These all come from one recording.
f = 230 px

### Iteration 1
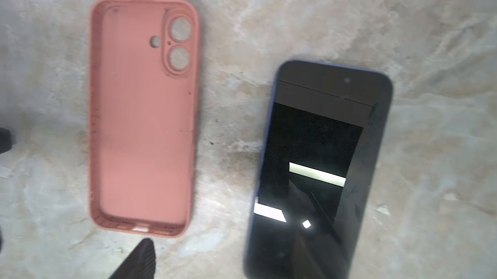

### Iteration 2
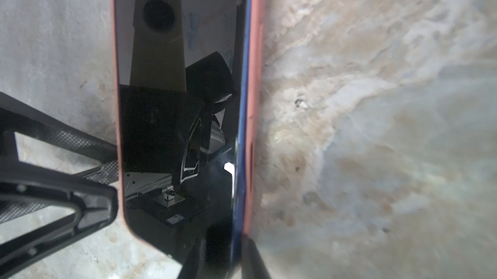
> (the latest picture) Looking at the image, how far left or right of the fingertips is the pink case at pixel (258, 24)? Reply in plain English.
Probably 1.4 centimeters right.

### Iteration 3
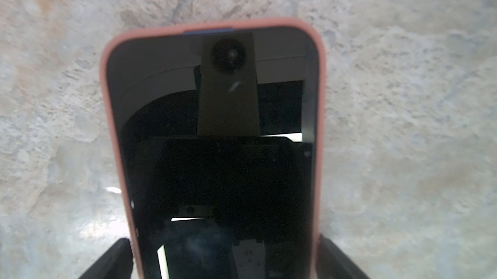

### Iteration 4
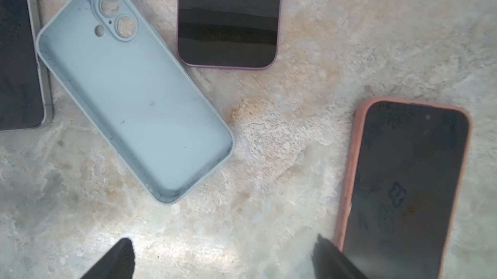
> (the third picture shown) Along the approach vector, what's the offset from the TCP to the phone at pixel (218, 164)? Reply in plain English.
0.8 centimeters along the approach axis.
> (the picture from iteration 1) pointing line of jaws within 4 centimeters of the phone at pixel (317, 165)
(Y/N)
N
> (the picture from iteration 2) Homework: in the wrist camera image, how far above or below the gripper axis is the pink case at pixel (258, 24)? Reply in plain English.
Should be 8.0 centimeters up.
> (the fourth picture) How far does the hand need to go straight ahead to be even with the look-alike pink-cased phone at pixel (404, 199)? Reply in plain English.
Around 5.7 centimeters to go.
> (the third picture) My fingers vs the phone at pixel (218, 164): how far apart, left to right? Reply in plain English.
Looks like 0.1 centimeters left.
